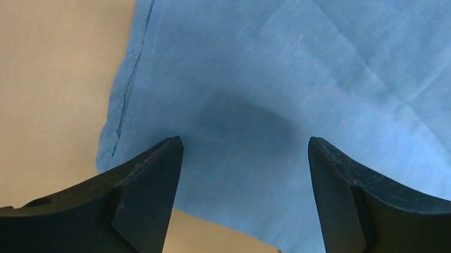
**Question:** how far till the fingertips are even with the stitched hem at (140,33)
Roughly is fine.
**Answer:** 3 centimeters

**Question:** In order to align with the stitched hem at (140,33), should the arm translate left or right?
A: right B: left
**Answer:** B

